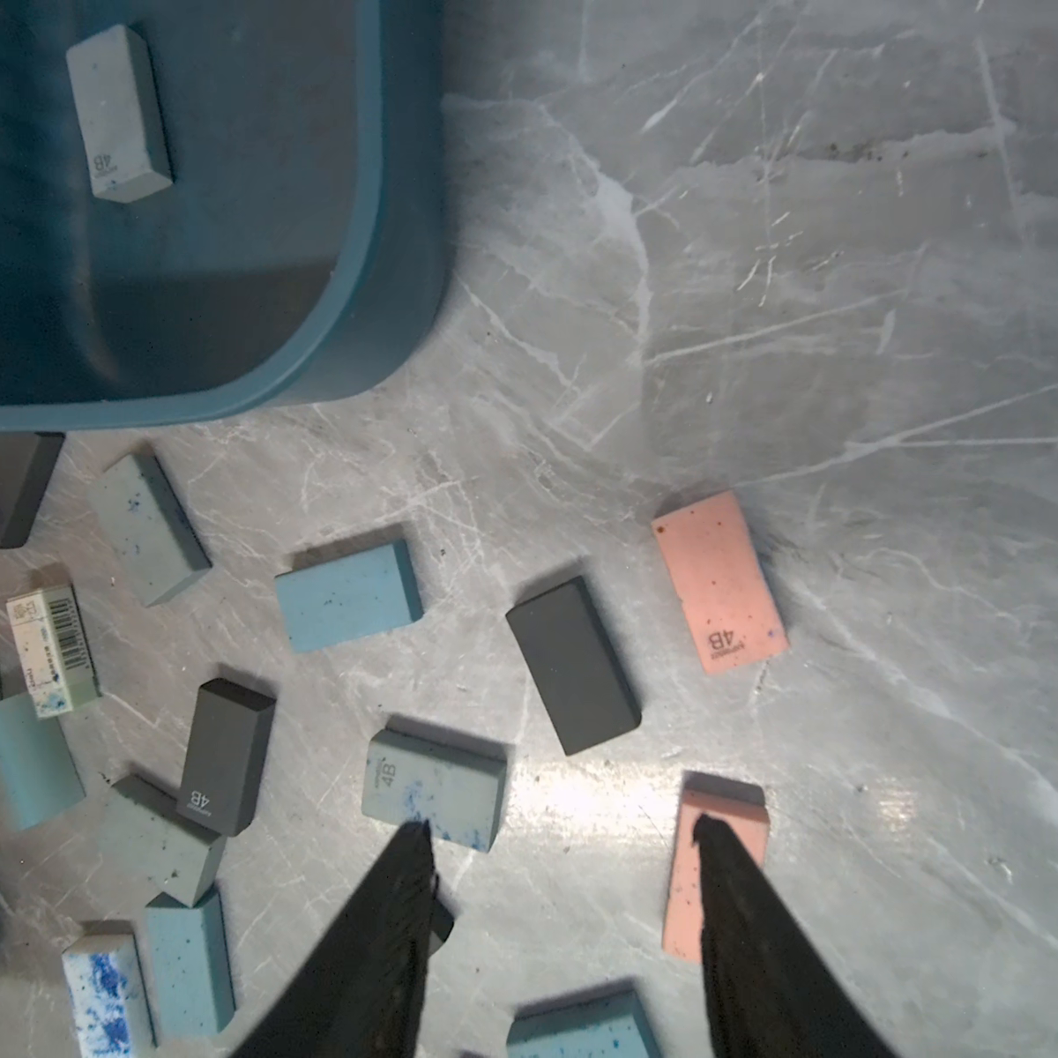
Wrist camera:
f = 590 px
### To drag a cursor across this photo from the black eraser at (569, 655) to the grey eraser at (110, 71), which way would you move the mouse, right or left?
Left.

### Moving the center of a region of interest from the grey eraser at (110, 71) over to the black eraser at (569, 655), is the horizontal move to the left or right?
Right.

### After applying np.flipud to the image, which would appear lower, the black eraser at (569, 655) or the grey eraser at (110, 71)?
The grey eraser.

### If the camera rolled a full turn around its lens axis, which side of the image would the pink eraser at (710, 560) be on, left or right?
Right.

